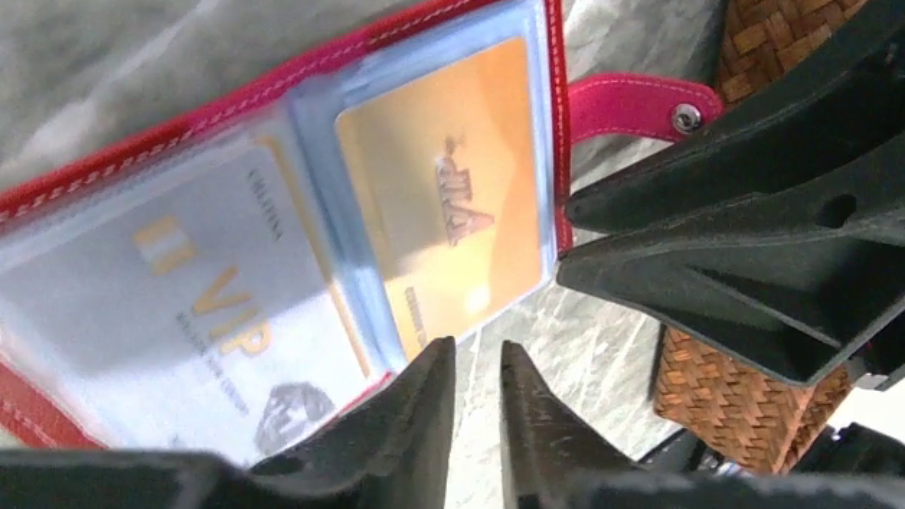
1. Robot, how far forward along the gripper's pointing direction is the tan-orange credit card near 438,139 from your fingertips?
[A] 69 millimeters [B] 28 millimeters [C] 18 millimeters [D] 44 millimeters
D
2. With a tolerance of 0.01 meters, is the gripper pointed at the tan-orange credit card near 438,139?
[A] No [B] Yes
A
